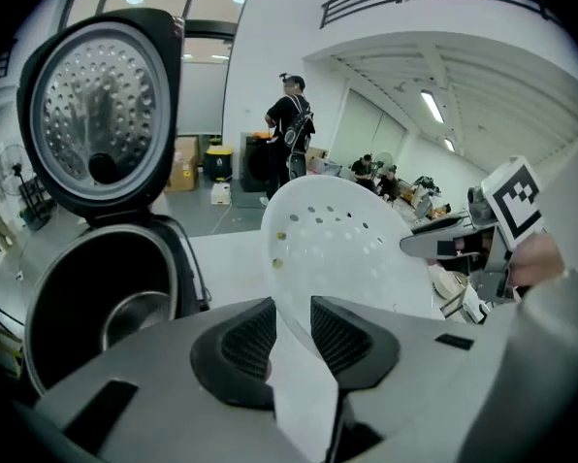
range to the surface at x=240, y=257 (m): 0.39
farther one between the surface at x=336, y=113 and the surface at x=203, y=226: surface at x=336, y=113
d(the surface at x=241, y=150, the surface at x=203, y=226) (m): 1.30
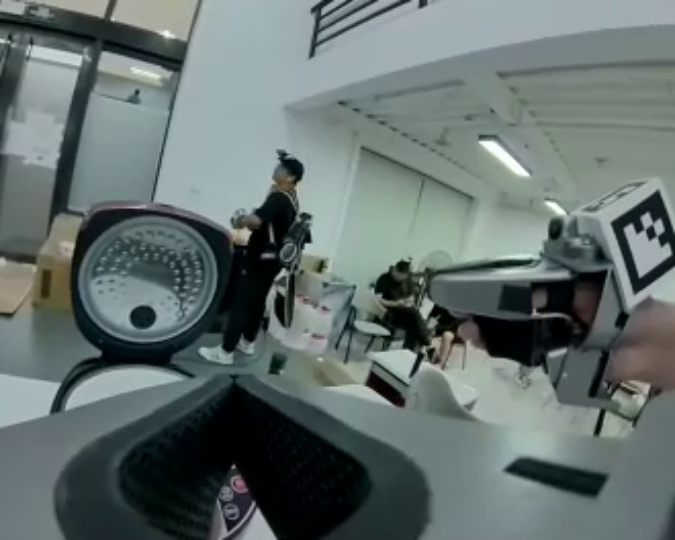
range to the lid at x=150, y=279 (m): 0.44
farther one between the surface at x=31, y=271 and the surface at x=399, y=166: surface at x=399, y=166
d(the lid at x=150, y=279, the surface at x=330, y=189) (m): 3.57
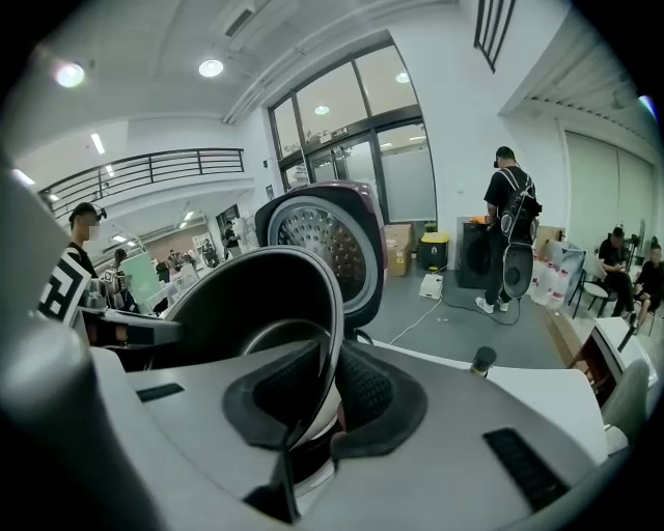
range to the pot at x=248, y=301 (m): 0.19
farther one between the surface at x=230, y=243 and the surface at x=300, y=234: surface at x=230, y=243
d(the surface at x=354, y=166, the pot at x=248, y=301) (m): 3.36
